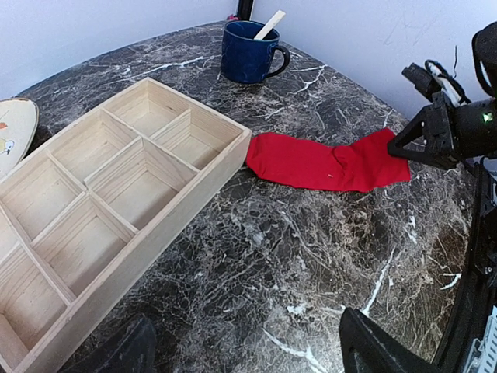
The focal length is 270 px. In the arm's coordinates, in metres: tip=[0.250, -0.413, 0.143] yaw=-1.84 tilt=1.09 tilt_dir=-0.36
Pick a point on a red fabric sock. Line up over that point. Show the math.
Red fabric sock: pixel (361, 166)
Going straight down, the gripper lands at: (219, 348)
Gap right in the picture ~ 0.173 m
Gap up in the picture ~ 0.203 m
Picture right, in the arm's axes = (cos(yaw), sin(yaw)) = (cos(-1.84), sin(-1.84)) = (-0.266, -0.964)
Picture up, in the arm's axes = (-sin(yaw), cos(yaw)) = (0.964, -0.266)
Move = gap right * picture right + gap up * picture up = 0.173 * (-0.266, -0.964) + 0.203 * (0.964, -0.266) = (0.150, -0.221) m
Goal = tip + move = (0.250, -0.413) + (0.150, -0.221) = (0.400, -0.634) m
Length of the move = sqrt(0.150**2 + (-0.221)**2) = 0.267 m
Lined up to begin with (within 0.02 m)? 0.267 >= 0.02, so no
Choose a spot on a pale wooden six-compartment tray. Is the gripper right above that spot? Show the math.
Pale wooden six-compartment tray: pixel (97, 202)
Going straight down, the gripper lands at: (219, 348)
Gap right in the picture ~ -0.117 m
Gap up in the picture ~ 0.107 m
Picture right, in the arm's axes = (cos(yaw), sin(yaw)) = (cos(-1.84), sin(-1.84)) = (-0.266, -0.964)
Picture up, in the arm's axes = (-sin(yaw), cos(yaw)) = (0.964, -0.266)
Move = gap right * picture right + gap up * picture up = -0.117 * (-0.266, -0.964) + 0.107 * (0.964, -0.266) = (0.134, 0.084) m
Goal = tip + move = (0.250, -0.413) + (0.134, 0.084) = (0.384, -0.329) m
Length of the move = sqrt(0.134**2 + 0.084**2) = 0.158 m
Lined up (within 0.02 m)? 0.158 >= 0.02, so no
